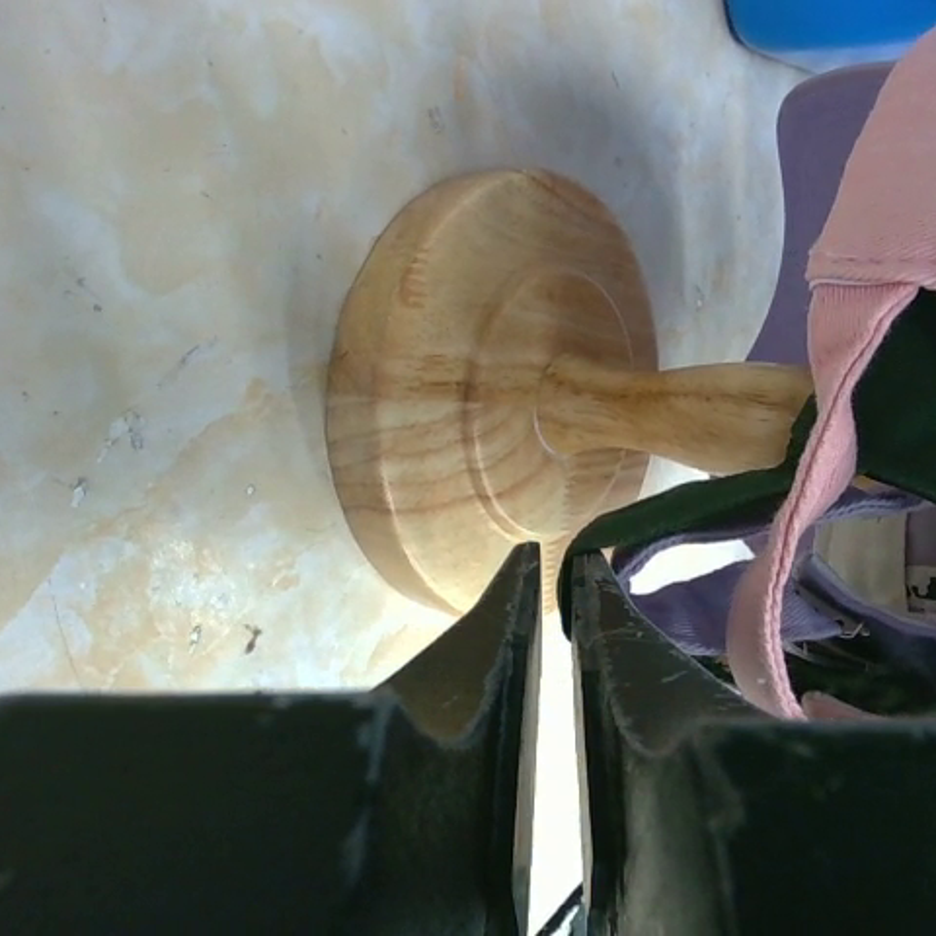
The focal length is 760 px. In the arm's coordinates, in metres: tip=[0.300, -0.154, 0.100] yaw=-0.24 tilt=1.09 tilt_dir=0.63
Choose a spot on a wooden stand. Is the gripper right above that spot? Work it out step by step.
Wooden stand: pixel (500, 404)
Going straight down, the gripper lands at: (294, 512)
Offset right in the image ≈ 0.056 m
Offset up in the image ≈ 0.028 m
Image right, in the arm's axes = (cos(yaw), sin(yaw)) = (cos(-0.24), sin(-0.24)) = (0.971, -0.238)
Image up, in the arm's axes = (-sin(yaw), cos(yaw)) = (0.238, 0.971)
Move = offset right × image right + offset up × image up = 0.056 × (0.971, -0.238) + 0.028 × (0.238, 0.971) = (0.061, 0.014) m
Goal = tip + move = (0.300, -0.154) + (0.061, 0.014) = (0.361, -0.140) m
Distance to move = √(0.061² + 0.014²) = 0.063 m
Lined up (within 0.02 m)? 0.063 ≥ 0.02, so no
